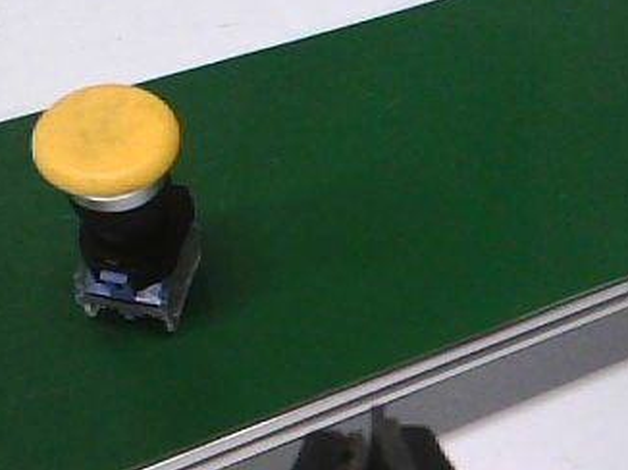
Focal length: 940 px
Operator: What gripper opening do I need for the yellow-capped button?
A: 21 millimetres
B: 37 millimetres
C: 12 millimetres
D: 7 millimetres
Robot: B: 37 millimetres
